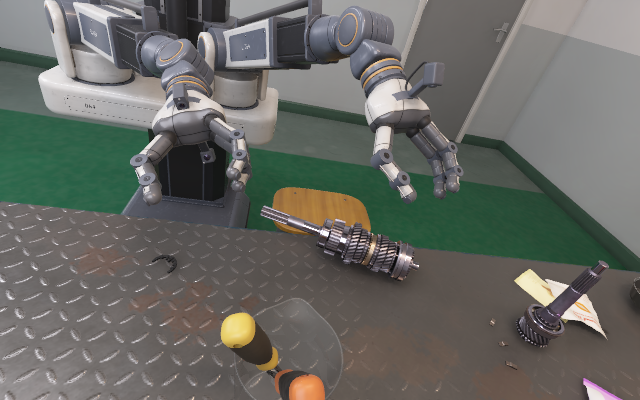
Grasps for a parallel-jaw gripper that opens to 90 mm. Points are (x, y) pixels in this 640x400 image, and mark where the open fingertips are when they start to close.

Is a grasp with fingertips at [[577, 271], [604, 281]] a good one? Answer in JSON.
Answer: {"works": true}

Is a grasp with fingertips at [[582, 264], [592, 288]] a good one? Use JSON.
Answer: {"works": true}

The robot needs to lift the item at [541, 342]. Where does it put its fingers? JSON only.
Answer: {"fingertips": [[578, 269], [602, 285]]}

